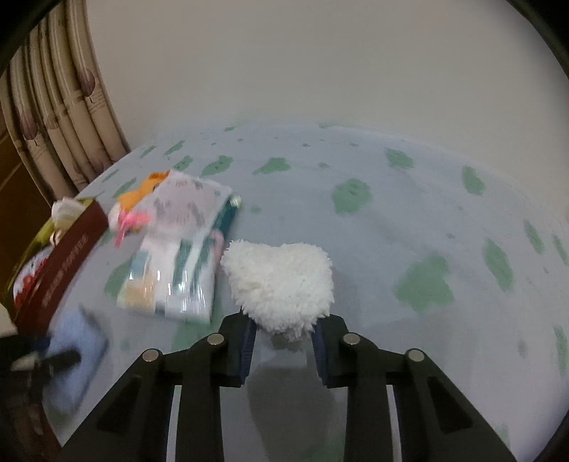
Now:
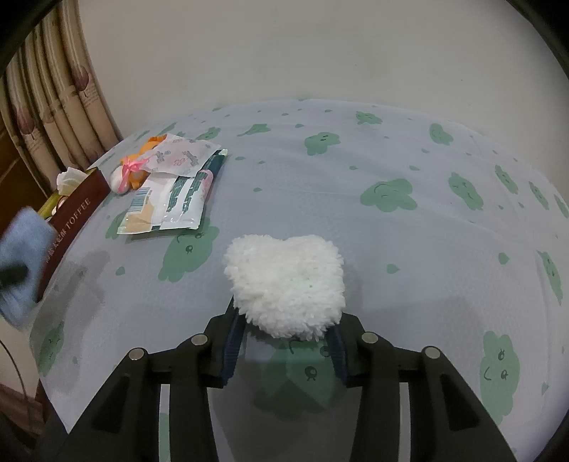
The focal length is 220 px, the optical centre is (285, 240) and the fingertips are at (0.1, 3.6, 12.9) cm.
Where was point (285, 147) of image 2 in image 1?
[309, 200]
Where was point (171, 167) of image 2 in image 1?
[173, 226]
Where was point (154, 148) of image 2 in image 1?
[155, 190]
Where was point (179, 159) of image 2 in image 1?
[183, 215]
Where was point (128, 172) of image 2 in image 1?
[124, 226]
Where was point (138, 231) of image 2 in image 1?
[140, 311]
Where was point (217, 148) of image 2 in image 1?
[228, 194]
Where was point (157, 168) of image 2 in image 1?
[157, 226]
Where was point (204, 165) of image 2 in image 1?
[213, 225]
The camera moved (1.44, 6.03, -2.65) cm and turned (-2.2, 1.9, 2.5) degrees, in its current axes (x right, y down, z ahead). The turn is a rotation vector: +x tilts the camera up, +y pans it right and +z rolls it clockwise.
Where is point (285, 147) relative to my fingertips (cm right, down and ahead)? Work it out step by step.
Same point in image 1: (309, 200)
Lens distortion: too large to triangulate
Depth ≈ 24.7 cm
Right of the camera ≈ 0.0 cm
Down from the camera ≈ -11.1 cm
Offset = (right, down, depth) - fingertips = (0.0, -11.1, 24.7) - (0.1, 3.6, 12.9) = (-0.1, -14.7, 11.8) cm
Between the fingers? no
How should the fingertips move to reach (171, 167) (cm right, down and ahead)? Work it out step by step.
Same point in image 1: (173, 226)
Lens distortion: too large to triangulate
Depth ≈ 19.1 cm
Right of the camera ≈ -11.5 cm
Down from the camera ≈ -7.3 cm
Offset = (right, down, depth) - fingertips = (-11.5, -7.3, 19.1) - (0.1, 3.6, 12.9) = (-11.6, -10.9, 6.2) cm
Between the fingers? no
